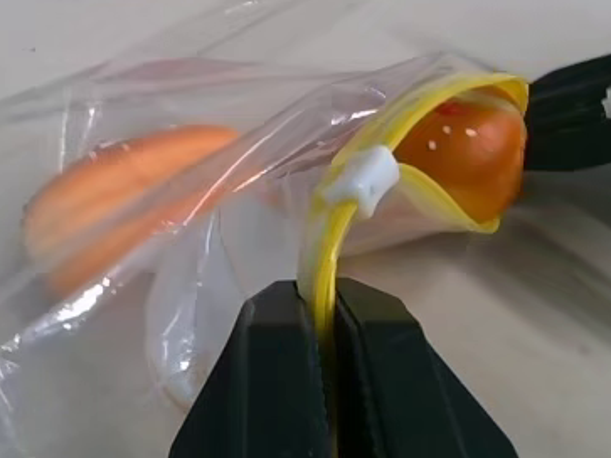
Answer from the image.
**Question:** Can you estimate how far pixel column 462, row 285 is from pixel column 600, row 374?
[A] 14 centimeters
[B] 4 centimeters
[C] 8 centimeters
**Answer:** [B] 4 centimeters

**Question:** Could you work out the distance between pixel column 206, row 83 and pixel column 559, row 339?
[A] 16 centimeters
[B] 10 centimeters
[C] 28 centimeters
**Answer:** [A] 16 centimeters

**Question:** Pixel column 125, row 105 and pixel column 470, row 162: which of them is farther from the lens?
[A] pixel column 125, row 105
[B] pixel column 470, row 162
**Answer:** [A] pixel column 125, row 105

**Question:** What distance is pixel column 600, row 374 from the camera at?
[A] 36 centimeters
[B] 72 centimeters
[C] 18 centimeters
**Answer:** [C] 18 centimeters

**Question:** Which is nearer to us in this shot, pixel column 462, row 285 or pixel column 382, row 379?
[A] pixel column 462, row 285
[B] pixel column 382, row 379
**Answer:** [B] pixel column 382, row 379

